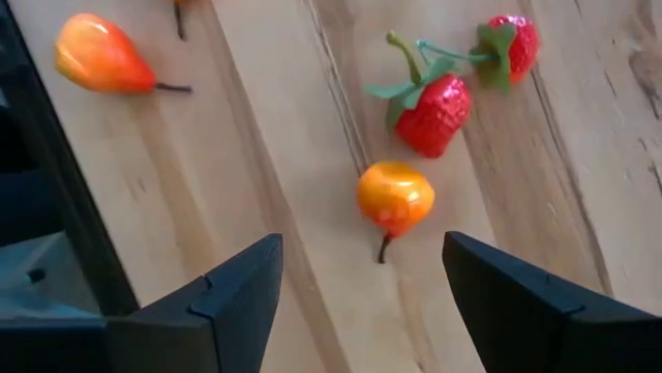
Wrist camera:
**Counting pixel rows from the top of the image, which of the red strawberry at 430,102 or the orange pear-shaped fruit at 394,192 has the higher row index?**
the orange pear-shaped fruit

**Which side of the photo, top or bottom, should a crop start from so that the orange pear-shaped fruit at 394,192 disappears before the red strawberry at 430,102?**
bottom

